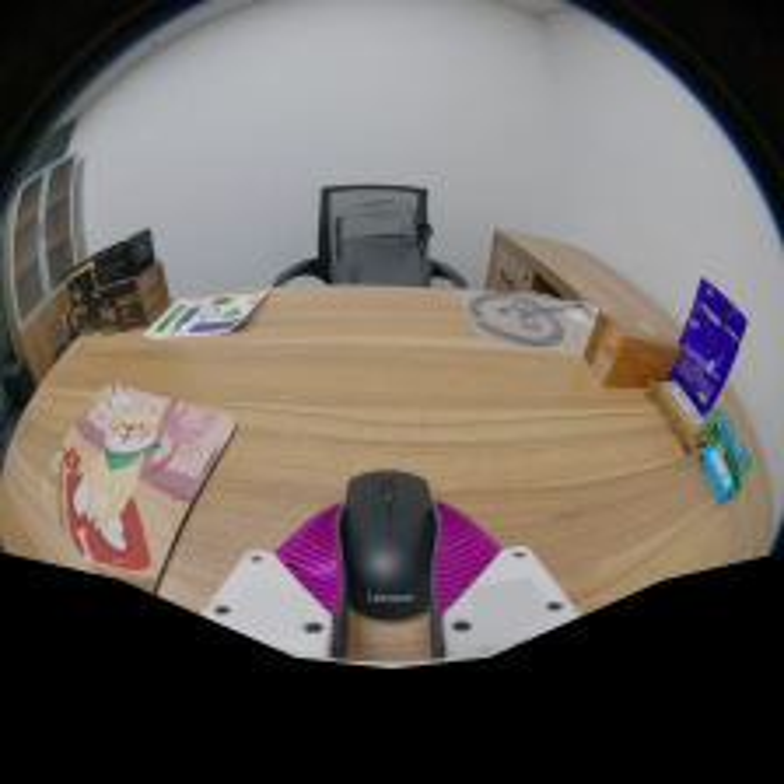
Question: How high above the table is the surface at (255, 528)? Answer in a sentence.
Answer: It's 0.0 cm up.

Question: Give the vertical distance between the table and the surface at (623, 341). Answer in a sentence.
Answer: Its height is 6.7 cm.

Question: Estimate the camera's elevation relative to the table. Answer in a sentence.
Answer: It's 19.9 cm up.

